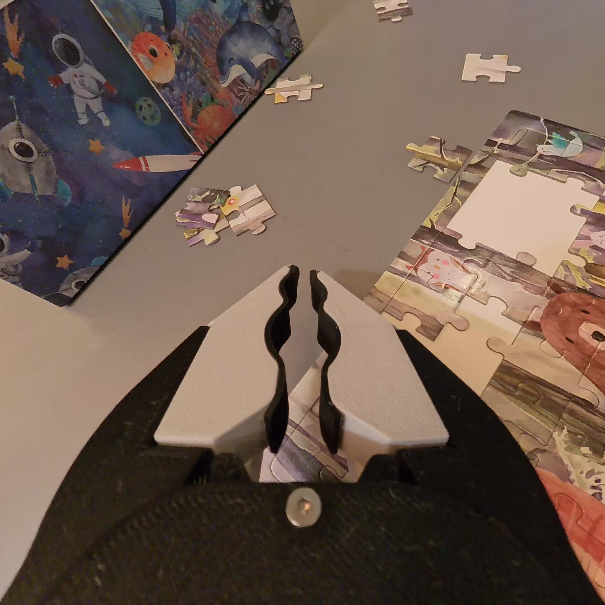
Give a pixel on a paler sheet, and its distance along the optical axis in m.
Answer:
(10, 390), 0.186 m

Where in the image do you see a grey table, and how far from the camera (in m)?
[338, 162], 0.221 m

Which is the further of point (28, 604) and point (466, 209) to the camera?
point (466, 209)

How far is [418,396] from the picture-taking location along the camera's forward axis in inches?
2.89

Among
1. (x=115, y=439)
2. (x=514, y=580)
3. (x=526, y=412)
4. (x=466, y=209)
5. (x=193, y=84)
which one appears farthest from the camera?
(x=193, y=84)

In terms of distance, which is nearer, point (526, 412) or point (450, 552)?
point (450, 552)

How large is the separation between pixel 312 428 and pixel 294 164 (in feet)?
0.60

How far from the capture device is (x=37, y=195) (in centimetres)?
17.5

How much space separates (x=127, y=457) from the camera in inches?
2.44

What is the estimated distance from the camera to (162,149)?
0.22m

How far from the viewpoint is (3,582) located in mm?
146

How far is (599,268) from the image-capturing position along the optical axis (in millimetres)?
160

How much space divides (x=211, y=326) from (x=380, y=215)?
0.14 meters

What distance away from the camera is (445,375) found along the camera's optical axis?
0.08 meters

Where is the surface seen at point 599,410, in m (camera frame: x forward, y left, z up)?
(0.135, -0.138, -0.050)

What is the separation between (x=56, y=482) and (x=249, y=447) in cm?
16.1

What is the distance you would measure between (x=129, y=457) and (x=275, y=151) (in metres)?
0.23

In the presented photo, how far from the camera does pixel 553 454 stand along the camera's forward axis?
0.13 m

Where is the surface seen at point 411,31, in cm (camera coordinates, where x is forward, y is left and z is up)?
(27.0, -10.0, 24.7)
